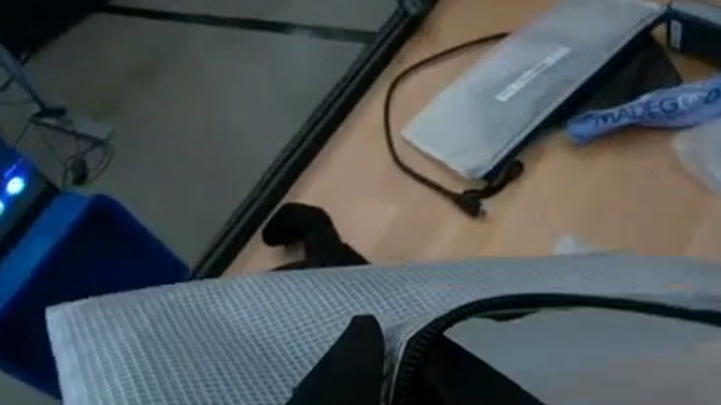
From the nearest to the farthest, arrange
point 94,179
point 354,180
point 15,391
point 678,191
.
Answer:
1. point 678,191
2. point 354,180
3. point 15,391
4. point 94,179

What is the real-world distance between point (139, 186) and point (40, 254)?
1.032 meters

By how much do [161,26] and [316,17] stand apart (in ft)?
3.208

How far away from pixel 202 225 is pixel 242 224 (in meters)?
1.495

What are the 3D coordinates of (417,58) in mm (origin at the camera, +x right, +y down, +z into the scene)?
(60, -156, 652)

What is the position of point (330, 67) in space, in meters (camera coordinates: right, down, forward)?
(-0.122, -0.527, 2.323)

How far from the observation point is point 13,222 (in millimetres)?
2268

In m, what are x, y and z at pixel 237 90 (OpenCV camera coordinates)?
(-0.518, -0.463, 2.434)

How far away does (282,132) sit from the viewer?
85.09 inches

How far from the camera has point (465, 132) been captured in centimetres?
54.0

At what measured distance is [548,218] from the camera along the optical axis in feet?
1.547

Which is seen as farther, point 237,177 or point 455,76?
point 237,177

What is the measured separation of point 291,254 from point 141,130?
219.1cm

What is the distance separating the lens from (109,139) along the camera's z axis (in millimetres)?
2536

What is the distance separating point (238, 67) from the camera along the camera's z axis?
2548 millimetres

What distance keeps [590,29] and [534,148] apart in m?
0.130

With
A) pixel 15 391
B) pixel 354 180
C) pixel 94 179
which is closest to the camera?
pixel 354 180

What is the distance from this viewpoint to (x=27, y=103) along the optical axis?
2695 mm

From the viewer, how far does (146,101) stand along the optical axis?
2.627 m

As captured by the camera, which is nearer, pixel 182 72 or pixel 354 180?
pixel 354 180

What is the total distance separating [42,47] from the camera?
3.338m

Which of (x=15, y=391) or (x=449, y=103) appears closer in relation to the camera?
(x=449, y=103)

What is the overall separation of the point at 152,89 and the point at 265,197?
233.3cm
